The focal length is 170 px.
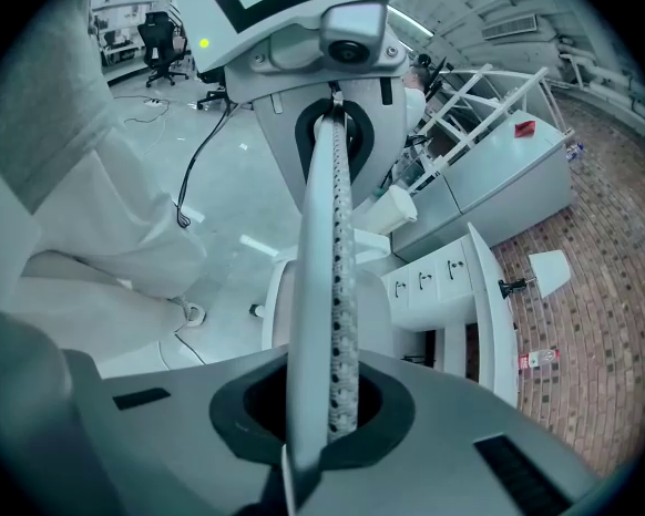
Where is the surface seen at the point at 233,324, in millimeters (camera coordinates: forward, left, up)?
(709, 429, -324)

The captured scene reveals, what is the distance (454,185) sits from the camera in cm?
100.2

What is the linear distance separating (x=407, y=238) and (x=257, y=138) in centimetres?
162.5

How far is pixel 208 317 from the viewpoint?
670 millimetres

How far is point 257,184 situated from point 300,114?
3.894ft

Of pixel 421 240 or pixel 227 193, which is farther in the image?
pixel 421 240

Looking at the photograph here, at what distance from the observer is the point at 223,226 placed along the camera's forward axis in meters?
0.870

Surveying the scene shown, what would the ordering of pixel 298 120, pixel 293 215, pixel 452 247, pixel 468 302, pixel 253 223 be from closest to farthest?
pixel 298 120 → pixel 468 302 → pixel 452 247 → pixel 253 223 → pixel 293 215

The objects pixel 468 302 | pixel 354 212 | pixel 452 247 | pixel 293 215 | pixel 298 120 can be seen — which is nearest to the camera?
pixel 298 120

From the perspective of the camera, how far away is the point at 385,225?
1.309 metres

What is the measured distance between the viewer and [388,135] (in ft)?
0.282

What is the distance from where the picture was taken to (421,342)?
121.3 centimetres

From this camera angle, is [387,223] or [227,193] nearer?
[227,193]

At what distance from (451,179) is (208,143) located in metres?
1.970

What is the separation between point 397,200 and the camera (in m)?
1.140

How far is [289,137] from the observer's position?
93 mm

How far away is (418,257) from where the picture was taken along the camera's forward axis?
4.556ft

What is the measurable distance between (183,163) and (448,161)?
2.087 metres

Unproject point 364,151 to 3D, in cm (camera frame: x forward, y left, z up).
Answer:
(9.6, -2.7, 6.9)

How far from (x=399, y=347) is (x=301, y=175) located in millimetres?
1366

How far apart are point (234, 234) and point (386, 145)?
96.3 cm

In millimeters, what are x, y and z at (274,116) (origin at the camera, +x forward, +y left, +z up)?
(83, 29, 88)

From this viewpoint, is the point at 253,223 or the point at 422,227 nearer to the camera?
the point at 253,223
